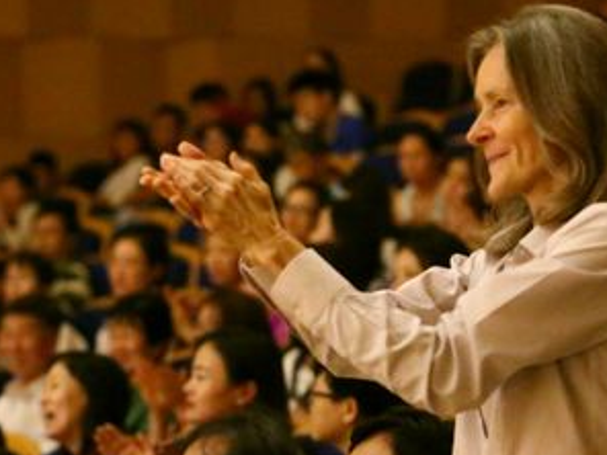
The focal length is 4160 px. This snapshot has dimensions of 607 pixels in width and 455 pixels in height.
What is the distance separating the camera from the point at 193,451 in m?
5.68

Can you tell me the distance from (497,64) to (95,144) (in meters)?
14.6

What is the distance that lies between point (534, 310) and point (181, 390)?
4.77m

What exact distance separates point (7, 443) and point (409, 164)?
3.79 meters

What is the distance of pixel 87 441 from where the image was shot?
7.71m

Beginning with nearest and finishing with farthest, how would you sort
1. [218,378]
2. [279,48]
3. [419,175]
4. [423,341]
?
1. [423,341]
2. [218,378]
3. [419,175]
4. [279,48]

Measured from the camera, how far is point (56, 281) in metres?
12.3

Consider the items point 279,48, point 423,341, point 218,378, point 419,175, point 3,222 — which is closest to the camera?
point 423,341

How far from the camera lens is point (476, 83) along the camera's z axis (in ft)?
11.4

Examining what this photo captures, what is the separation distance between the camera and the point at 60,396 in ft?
25.3

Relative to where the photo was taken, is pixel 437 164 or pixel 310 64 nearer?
pixel 437 164

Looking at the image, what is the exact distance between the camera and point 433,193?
1201 centimetres

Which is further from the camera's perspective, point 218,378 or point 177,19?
point 177,19

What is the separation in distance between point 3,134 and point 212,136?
2.85 m

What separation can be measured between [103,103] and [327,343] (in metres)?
14.8

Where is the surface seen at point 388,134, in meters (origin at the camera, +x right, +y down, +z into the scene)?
(0.30, -0.33, 14.82)

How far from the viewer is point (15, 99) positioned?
58.5 ft

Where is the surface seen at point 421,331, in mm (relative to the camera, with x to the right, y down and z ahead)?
(92, 80, 3229)

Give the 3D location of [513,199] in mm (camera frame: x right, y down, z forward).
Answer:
(179, -24, 3545)

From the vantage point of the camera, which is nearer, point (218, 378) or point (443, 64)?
point (218, 378)

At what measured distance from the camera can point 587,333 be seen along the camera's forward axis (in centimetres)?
325

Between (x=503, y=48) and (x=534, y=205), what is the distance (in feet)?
0.44

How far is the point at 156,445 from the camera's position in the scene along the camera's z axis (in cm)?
682
